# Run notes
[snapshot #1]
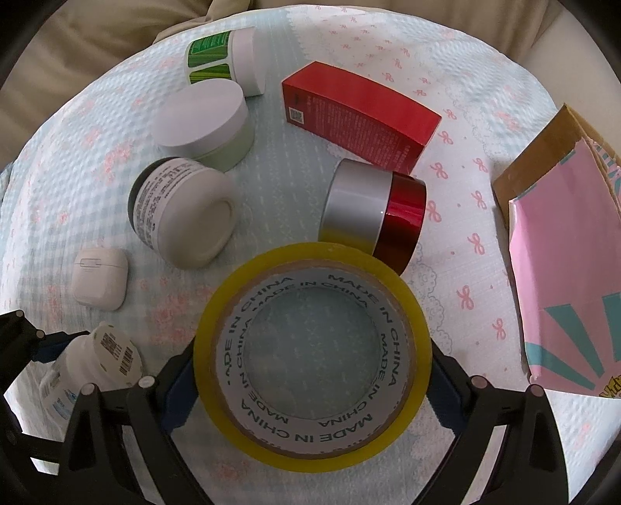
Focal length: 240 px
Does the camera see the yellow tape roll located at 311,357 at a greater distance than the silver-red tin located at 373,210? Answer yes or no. Yes.
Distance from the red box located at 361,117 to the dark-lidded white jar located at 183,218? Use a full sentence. The straight-line distance between the dark-lidded white jar located at 183,218 and the red box located at 361,117 is 109 mm.
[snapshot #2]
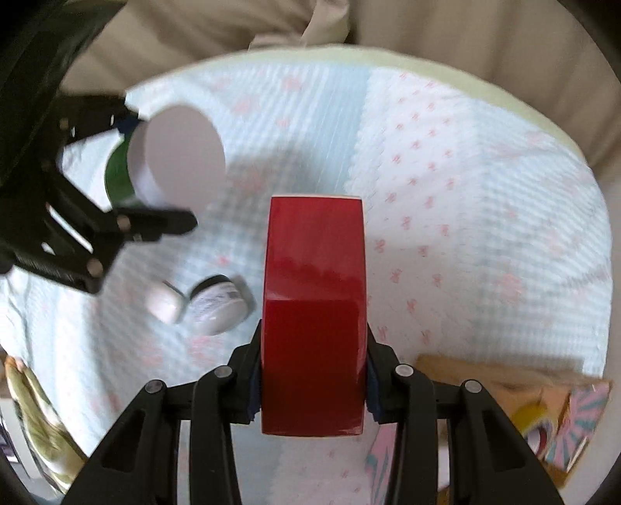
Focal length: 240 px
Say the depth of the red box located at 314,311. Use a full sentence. The red box located at 314,311 is at a depth of 91 mm.
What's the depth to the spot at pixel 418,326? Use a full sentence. The spot at pixel 418,326 has a depth from the camera of 214 mm.
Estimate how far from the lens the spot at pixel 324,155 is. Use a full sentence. From where the picture was taken, the spot at pixel 324,155 is about 274 mm away.
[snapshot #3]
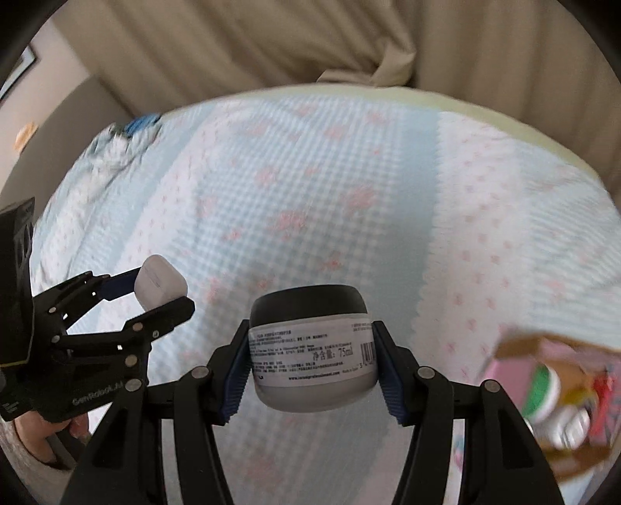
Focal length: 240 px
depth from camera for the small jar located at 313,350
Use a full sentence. Along the camera's viewing axis, the small jar located at 313,350 is 79 mm out.
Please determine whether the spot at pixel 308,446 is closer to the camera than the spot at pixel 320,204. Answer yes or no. Yes.
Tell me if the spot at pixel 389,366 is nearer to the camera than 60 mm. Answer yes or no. No.
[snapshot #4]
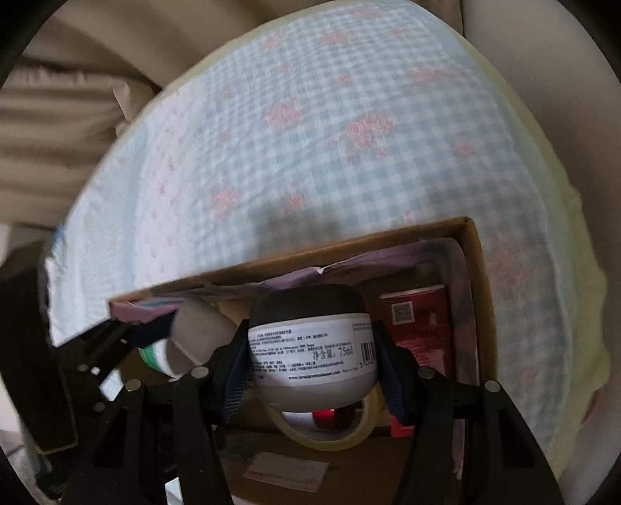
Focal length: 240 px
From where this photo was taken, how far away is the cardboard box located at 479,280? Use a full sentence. Seen from the camera, the cardboard box located at 479,280 lies at a depth of 72 mm.
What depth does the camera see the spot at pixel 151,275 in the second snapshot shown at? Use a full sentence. The estimated depth of the spot at pixel 151,275 in the second snapshot shown from the camera is 275 mm.
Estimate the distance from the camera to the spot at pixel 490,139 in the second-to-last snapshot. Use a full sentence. The distance between the lens and the spot at pixel 490,139 in the second-to-last snapshot is 310 mm.
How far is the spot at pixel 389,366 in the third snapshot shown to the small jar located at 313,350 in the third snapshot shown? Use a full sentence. The distance from the spot at pixel 389,366 in the third snapshot shown to the small jar located at 313,350 in the third snapshot shown is 30 mm.
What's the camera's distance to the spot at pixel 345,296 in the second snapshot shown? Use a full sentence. The camera is separated from the spot at pixel 345,296 in the second snapshot shown by 92 mm.
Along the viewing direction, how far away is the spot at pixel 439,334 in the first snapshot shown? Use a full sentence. The z-distance from the camera to the spot at pixel 439,334 in the first snapshot shown is 117 mm.
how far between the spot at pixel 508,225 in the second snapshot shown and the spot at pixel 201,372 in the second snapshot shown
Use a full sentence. The straight-line distance between the spot at pixel 508,225 in the second snapshot shown and the spot at pixel 201,372 in the second snapshot shown is 418 mm.
